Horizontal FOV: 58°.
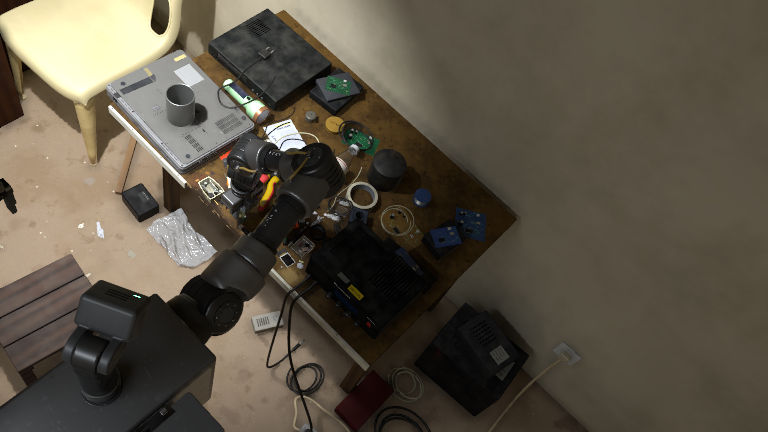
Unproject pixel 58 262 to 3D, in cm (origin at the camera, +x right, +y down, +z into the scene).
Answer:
(-103.9, 14.8, 220.7)

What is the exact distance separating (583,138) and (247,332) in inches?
54.63

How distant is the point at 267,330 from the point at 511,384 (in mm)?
967

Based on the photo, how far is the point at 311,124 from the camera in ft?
7.141

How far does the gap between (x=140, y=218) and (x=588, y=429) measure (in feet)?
6.218

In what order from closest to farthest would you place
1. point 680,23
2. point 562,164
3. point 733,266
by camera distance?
point 680,23, point 733,266, point 562,164

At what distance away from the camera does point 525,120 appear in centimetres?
198.8

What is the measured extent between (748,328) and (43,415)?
1.711 m

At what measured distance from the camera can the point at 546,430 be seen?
2.637 metres

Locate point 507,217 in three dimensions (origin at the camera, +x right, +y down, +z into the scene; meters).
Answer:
(0.390, 0.005, 2.186)

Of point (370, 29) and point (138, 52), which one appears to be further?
point (138, 52)

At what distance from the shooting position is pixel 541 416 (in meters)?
2.660

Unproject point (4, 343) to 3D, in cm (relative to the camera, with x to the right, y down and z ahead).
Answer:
(-112.3, 37.7, 204.7)

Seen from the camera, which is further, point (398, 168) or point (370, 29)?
point (370, 29)

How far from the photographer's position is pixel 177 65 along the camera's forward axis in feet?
6.914

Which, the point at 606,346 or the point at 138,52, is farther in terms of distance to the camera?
the point at 138,52

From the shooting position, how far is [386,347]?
186.6 centimetres

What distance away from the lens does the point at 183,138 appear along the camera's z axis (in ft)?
6.509

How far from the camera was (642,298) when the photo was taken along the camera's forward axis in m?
2.076

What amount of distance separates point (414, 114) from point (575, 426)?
1369 millimetres

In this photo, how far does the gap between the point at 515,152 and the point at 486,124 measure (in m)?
0.123

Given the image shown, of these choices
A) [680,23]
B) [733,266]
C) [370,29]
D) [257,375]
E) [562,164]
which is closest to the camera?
[680,23]

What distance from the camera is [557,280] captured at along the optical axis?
7.524ft
